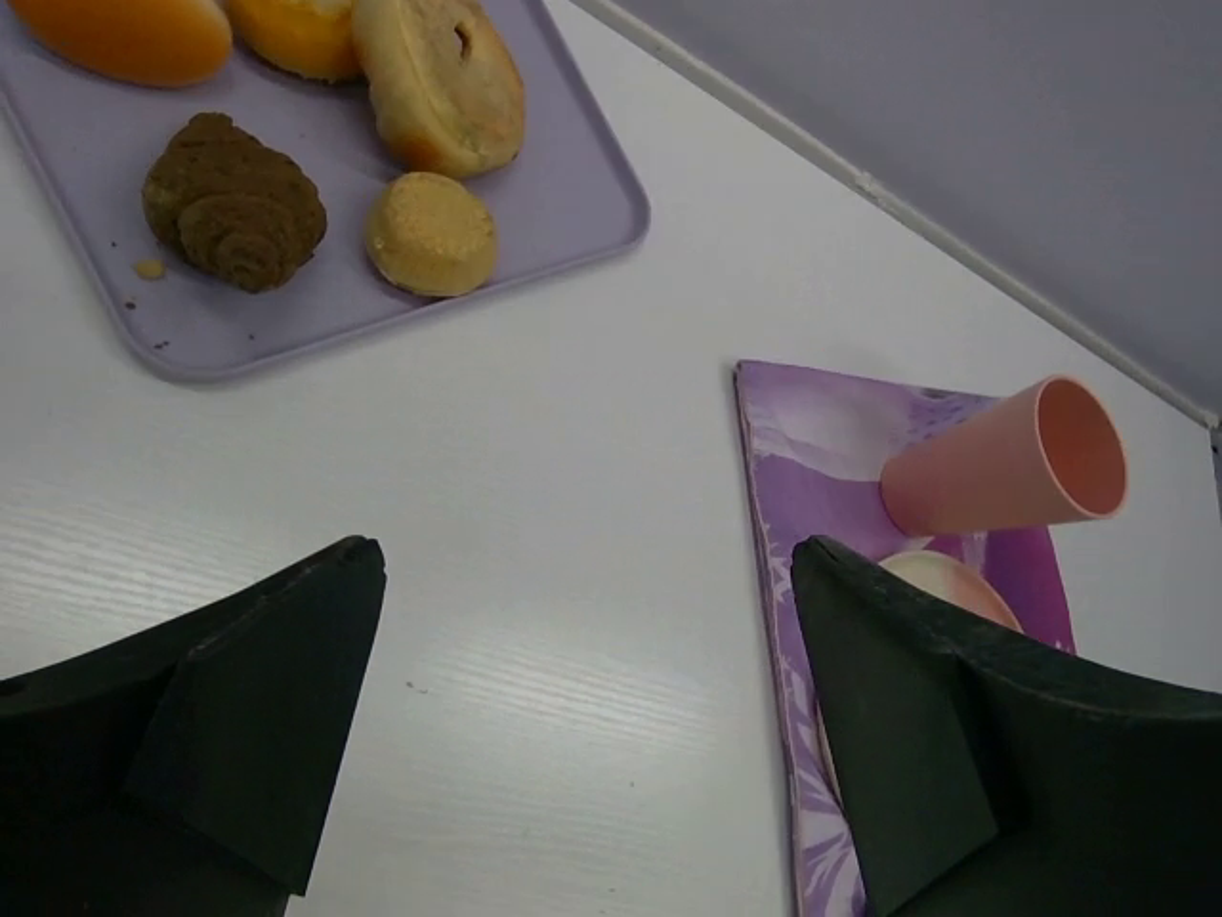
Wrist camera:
1. After a horizontal flip of the image, would the orange cup sit on the left side of the pale bagel?
Yes
2. Which half of the photo would a careless crop have to discard to lose the orange cup, right or left?
Right
